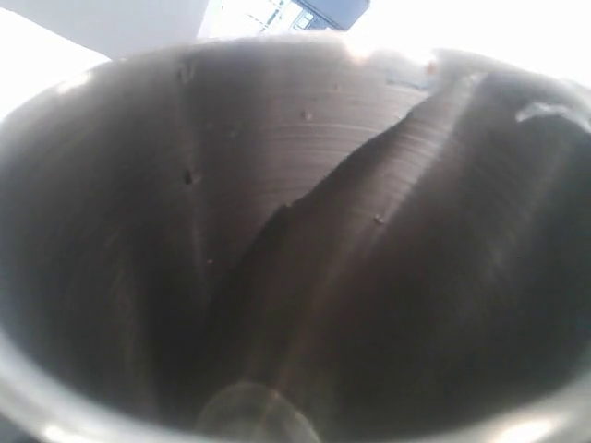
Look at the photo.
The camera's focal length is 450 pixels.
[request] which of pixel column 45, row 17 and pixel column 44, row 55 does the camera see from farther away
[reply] pixel column 45, row 17
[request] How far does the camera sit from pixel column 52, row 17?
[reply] 104.6 centimeters
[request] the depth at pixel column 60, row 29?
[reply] 105.2 centimeters
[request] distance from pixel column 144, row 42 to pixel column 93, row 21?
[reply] 12.8 centimeters
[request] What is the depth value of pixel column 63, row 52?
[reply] 65.6 centimeters
